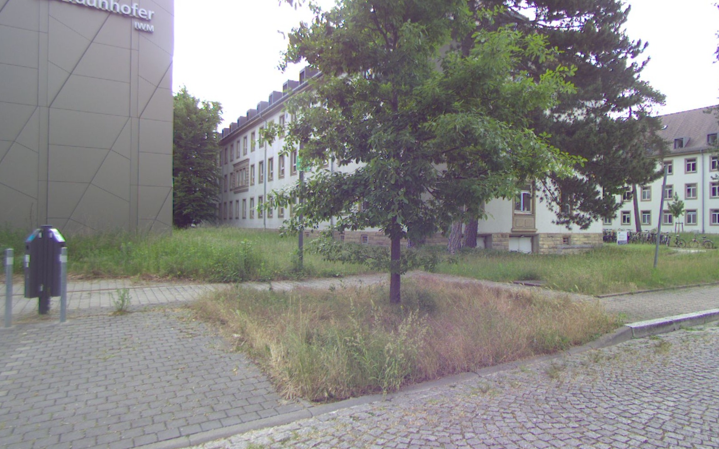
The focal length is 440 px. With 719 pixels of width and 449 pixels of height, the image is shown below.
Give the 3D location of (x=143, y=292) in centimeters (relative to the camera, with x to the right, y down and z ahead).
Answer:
(-444, 134, 919)

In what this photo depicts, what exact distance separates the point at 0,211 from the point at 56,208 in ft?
4.98

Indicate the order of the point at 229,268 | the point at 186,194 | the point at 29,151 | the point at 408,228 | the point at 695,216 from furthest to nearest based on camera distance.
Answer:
the point at 695,216, the point at 186,194, the point at 29,151, the point at 229,268, the point at 408,228

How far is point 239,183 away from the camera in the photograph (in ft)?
168

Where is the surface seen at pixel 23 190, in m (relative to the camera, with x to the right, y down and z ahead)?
(-11.18, -1.09, 14.85)

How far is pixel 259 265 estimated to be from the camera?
11312mm

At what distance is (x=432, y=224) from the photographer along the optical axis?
24.7 ft

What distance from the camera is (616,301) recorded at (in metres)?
8.10

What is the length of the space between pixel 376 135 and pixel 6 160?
14542mm

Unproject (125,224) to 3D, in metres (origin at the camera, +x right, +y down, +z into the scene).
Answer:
(-8.60, -0.01, 16.36)

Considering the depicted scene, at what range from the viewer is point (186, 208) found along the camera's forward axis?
150 ft

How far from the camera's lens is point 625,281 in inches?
391

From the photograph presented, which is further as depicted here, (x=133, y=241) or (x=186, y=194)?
(x=186, y=194)

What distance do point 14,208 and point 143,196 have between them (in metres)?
3.83

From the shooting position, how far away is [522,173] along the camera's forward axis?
8.03 meters

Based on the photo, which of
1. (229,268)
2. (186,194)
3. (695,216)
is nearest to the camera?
(229,268)

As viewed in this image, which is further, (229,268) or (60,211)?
(60,211)

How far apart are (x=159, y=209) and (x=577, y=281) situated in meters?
14.5

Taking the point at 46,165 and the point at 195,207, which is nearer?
the point at 46,165

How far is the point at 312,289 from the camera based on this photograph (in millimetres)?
9055

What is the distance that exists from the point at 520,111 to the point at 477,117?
92cm

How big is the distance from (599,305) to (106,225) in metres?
15.8

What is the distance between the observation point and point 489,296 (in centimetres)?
821
